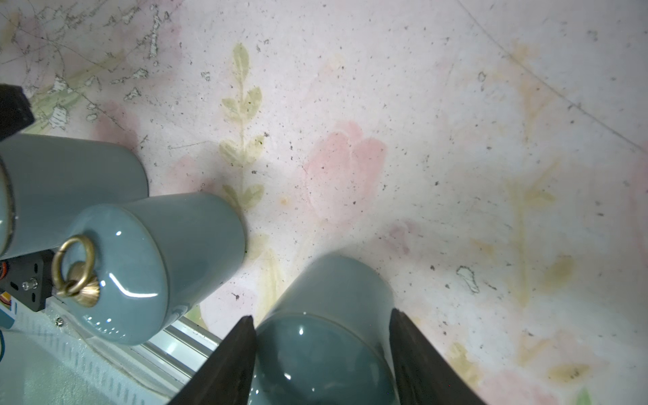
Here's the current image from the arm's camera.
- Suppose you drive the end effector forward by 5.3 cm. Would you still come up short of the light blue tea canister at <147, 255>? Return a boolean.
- false
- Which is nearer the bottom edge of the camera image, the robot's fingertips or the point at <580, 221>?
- the robot's fingertips
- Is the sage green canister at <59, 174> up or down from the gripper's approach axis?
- up
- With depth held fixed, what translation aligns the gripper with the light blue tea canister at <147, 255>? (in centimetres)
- 8.5 cm left / 1.5 cm up
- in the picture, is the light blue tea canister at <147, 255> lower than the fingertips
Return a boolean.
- false
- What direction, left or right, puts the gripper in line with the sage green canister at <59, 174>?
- left
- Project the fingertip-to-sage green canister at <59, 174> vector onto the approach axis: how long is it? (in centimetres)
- 7.3 cm
